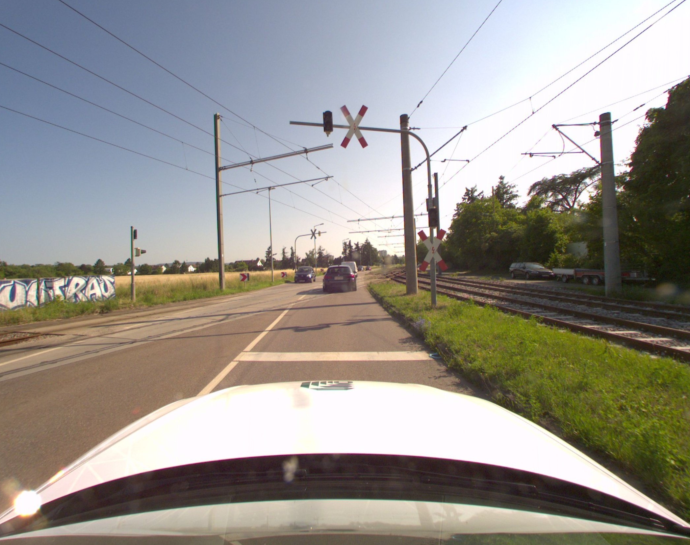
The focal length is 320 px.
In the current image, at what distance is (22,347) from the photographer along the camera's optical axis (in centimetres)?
578

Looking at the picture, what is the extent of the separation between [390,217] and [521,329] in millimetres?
36602

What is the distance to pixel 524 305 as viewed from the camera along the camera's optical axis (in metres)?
11.4

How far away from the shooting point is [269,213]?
94.1 ft

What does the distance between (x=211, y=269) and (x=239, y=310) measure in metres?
11.8

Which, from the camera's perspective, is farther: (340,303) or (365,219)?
(365,219)

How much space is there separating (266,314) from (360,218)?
3373 cm

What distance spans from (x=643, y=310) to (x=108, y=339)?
13401mm

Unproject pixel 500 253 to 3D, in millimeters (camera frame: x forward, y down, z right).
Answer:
(42517, -2464, 19754)

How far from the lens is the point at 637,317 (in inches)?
335

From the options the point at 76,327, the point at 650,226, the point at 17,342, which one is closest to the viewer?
the point at 17,342

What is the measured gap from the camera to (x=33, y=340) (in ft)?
21.0

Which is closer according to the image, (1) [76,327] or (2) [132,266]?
(1) [76,327]

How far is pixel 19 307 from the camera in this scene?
411 inches

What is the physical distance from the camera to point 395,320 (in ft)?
27.6

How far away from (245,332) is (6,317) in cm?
780

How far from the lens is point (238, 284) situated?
22.7m

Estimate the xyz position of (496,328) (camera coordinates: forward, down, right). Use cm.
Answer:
(592, 96, 265)

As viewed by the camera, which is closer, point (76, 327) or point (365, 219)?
point (76, 327)

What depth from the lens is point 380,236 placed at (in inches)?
2641

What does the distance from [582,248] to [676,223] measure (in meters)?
13.1

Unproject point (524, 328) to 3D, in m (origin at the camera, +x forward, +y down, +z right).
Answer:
(5.89, 0.95, 3.12)

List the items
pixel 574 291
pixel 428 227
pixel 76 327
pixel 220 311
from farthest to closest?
pixel 428 227, pixel 574 291, pixel 220 311, pixel 76 327
